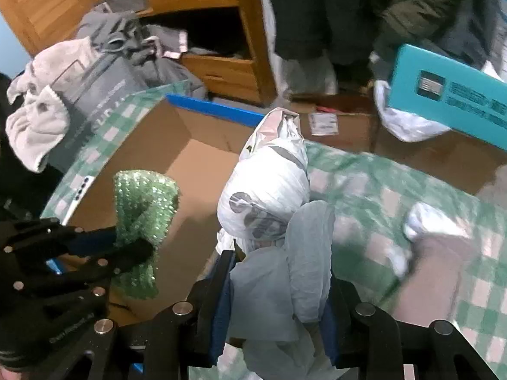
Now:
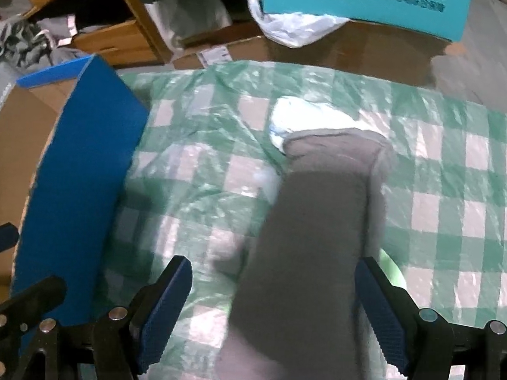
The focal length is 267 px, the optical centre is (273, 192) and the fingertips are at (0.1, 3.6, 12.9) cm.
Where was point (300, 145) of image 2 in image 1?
[430, 240]
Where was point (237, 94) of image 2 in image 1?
[382, 186]
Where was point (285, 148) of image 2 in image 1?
[418, 239]
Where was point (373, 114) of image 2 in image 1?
[464, 221]
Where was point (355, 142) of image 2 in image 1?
[460, 244]
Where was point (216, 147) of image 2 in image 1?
[362, 223]
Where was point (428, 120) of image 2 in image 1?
[496, 230]
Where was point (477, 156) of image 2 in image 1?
out of view
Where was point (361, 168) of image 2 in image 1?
[460, 263]
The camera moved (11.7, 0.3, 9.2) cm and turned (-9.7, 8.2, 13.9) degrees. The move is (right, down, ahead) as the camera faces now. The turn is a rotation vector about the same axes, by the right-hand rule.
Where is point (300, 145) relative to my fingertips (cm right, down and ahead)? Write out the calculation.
Match in image 1: (430, 240)
Lens distortion: too large to triangulate
Depth ≈ 17.8 cm
Right of the camera = (x - centre x) · depth / focal length = (300 - 273) · 17.8 / 267 = 1.8 cm
Down from the camera = (y - centre y) · depth / focal length = (145 - 192) · 17.8 / 267 = -3.1 cm
Offset = (right, down, depth) - fingertips = (1.8, -3.1, 17.8) - (0.1, 3.6, 12.9) = (1.7, -6.7, 4.9) cm
Between the fingers? no
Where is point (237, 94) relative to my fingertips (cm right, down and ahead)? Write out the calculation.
Match in image 1: (382, 186)
Lens distortion: too large to triangulate
Depth ≈ 24.8 cm
Right of the camera ≈ -3.5 cm
Down from the camera ≈ -9.7 cm
Offset = (right, down, depth) - fingertips = (-3.5, -9.7, 24.8) - (0.1, 3.6, 12.9) = (-3.6, -13.3, 11.9) cm
Between the fingers? no
